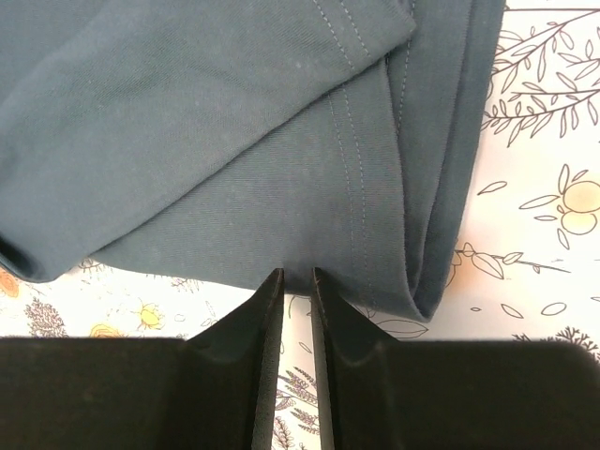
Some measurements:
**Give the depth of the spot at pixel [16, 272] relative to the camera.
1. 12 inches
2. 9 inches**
2

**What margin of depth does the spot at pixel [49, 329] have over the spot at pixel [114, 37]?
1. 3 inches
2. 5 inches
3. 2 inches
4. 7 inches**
2

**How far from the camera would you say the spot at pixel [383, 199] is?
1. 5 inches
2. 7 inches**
1

